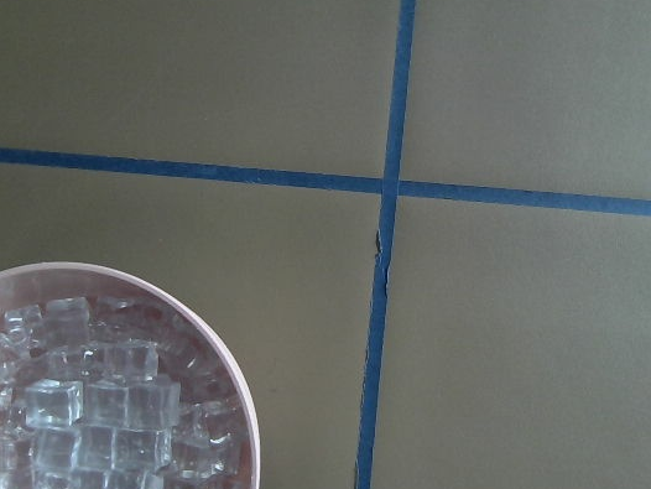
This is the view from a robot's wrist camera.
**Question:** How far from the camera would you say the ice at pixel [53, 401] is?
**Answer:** From where the picture was taken, the ice at pixel [53, 401] is about 0.319 meters away.

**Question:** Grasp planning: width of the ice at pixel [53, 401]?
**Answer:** A grasp on the ice at pixel [53, 401] requires a jaw opening of about 0.031 meters.

